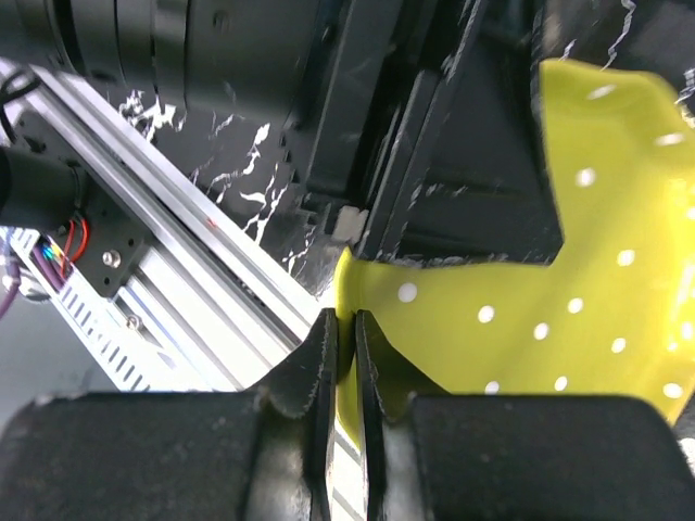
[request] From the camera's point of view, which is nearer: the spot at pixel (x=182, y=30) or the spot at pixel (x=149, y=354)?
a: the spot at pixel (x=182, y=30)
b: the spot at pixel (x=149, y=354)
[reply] a
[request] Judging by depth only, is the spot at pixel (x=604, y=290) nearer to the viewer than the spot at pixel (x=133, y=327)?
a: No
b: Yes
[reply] b
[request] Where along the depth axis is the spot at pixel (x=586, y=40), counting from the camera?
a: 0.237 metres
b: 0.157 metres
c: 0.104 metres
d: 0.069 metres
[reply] a
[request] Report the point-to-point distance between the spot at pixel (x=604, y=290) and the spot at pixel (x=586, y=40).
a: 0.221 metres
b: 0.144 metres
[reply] b
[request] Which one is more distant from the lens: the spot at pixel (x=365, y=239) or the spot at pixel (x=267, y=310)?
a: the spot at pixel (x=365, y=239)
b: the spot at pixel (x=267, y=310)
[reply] b
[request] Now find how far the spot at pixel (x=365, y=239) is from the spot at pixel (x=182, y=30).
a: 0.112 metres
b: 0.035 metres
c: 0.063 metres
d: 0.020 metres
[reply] c
